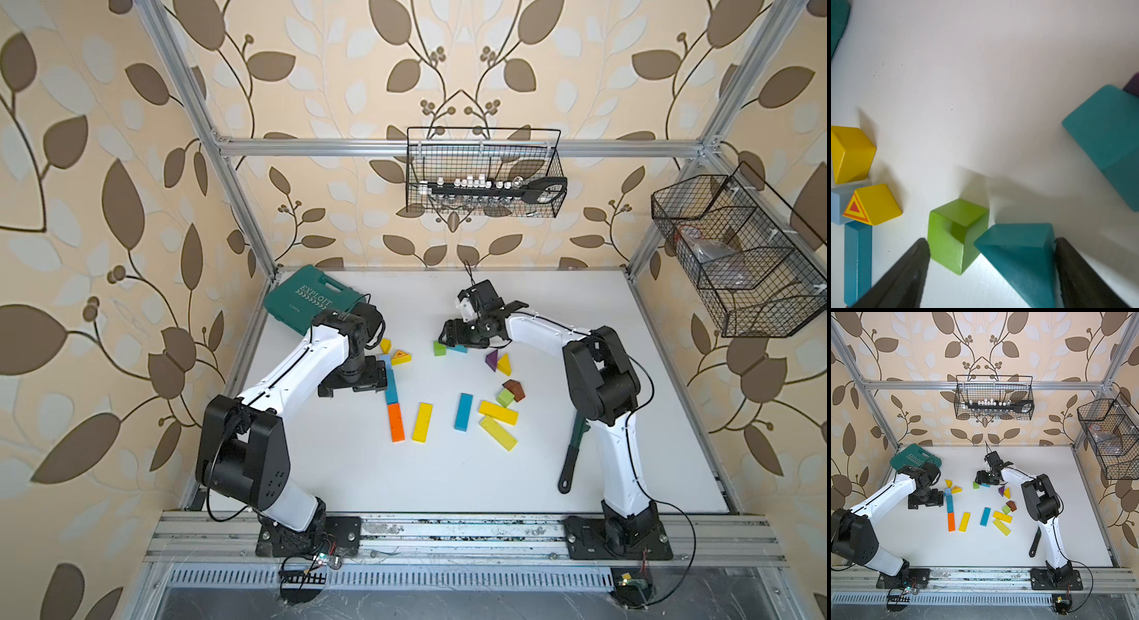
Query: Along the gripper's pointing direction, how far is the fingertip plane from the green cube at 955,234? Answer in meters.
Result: 0.008 m
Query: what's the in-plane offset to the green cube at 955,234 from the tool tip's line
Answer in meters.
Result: left 0.020 m, then up 0.000 m
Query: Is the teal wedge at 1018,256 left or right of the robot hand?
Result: right
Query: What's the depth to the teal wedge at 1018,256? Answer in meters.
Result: 0.086 m
